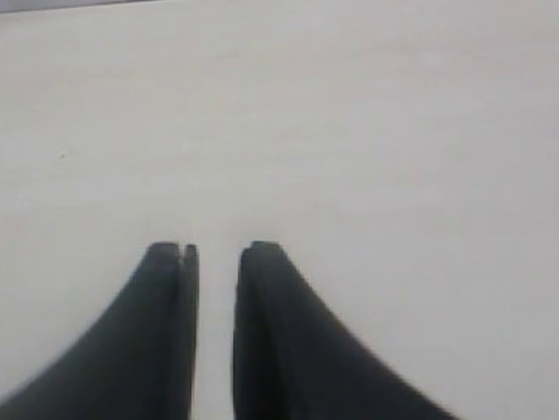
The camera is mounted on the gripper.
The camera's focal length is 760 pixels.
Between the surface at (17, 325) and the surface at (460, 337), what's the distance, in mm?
204
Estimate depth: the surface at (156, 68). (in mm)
550
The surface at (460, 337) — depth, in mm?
355
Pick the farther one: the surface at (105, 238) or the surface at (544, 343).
surface at (105, 238)
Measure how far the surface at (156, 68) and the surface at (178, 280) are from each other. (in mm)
470
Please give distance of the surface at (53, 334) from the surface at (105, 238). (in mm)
67
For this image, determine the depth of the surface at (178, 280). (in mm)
101
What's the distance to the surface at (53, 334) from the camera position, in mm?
357
